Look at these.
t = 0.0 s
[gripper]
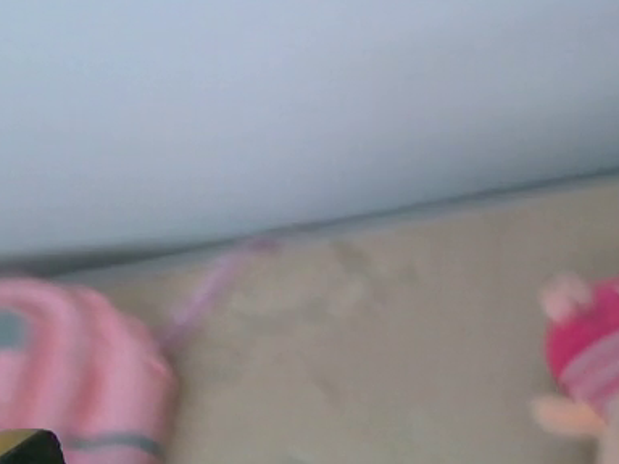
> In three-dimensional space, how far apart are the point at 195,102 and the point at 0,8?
5.5in.
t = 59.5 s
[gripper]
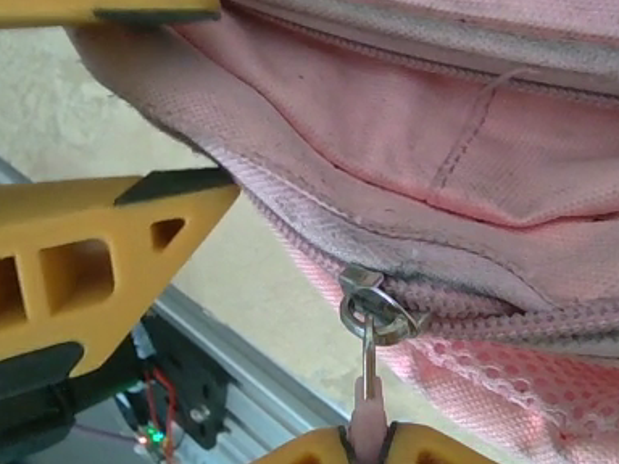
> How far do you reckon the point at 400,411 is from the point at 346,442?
9.4in.
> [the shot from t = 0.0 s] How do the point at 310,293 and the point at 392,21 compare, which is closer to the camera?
The point at 392,21.
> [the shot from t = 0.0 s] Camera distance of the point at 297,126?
19.9in.
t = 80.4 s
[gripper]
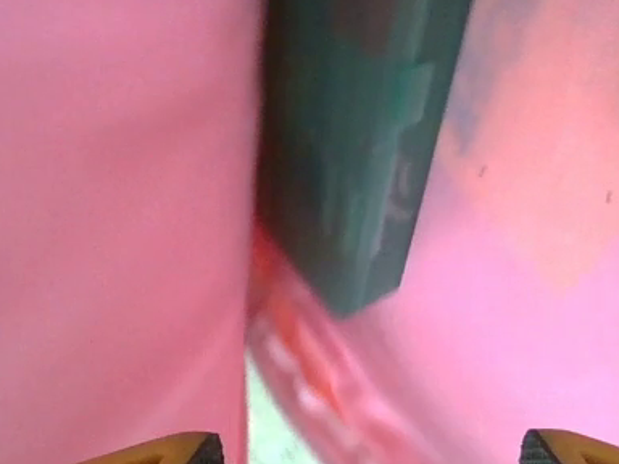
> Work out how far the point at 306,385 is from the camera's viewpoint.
10.0in.
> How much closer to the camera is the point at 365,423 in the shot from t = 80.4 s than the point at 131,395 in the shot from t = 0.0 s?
8.0in.
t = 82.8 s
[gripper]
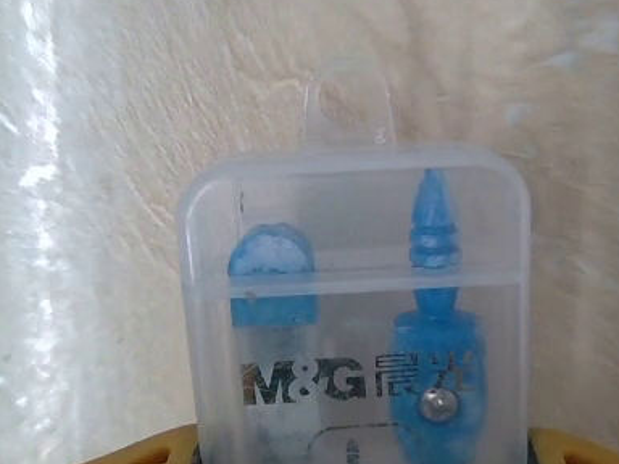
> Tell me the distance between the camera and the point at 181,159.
4.2in.
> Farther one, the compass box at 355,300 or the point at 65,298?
The point at 65,298.
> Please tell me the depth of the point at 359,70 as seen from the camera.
4.0in.
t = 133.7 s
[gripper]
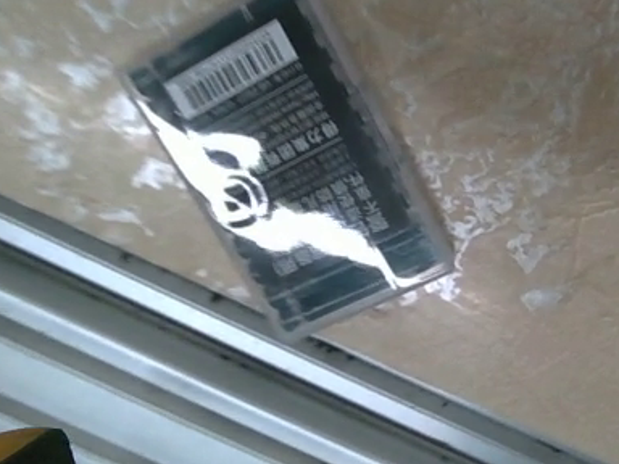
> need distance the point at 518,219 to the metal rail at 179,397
4.8in.
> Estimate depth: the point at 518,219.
6.8in.
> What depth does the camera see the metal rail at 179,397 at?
8.3in.
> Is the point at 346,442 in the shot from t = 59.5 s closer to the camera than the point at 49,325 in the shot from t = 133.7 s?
Yep.
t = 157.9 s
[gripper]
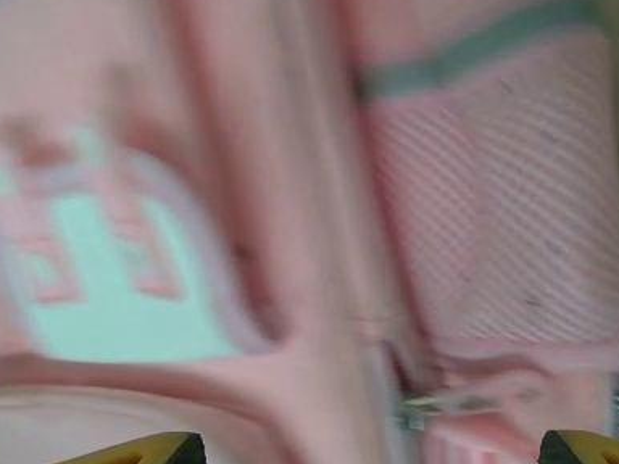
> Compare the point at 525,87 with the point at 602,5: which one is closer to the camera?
The point at 525,87.
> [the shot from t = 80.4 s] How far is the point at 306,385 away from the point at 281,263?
2.0in.
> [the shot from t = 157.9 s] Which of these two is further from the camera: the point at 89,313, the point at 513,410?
The point at 89,313.
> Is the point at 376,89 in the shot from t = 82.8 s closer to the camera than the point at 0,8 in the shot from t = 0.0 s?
Yep.
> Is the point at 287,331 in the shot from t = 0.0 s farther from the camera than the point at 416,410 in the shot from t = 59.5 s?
Yep.
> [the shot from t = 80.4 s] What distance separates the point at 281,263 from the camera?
10.2in.
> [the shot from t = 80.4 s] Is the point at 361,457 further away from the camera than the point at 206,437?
Yep.
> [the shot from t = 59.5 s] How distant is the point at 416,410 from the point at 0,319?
9.4in.
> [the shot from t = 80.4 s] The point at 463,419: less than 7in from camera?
Nope.
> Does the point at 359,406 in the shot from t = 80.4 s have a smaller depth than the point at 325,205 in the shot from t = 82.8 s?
Nope.
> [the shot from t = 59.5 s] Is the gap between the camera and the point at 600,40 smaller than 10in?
Yep.
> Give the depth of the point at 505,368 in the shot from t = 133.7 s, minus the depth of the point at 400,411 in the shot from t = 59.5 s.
-4.9in.
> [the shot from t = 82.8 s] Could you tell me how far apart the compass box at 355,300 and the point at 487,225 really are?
0.8in.
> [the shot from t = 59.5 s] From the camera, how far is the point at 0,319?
4.0in.
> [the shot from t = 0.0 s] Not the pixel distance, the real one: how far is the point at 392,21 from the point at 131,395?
12.3in.
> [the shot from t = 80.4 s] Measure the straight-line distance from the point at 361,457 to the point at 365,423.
0.5in.
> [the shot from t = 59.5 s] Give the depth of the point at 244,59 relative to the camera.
5.4in.
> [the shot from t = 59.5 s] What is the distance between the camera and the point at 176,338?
17.6in.
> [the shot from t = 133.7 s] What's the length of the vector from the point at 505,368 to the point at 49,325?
5.6in.
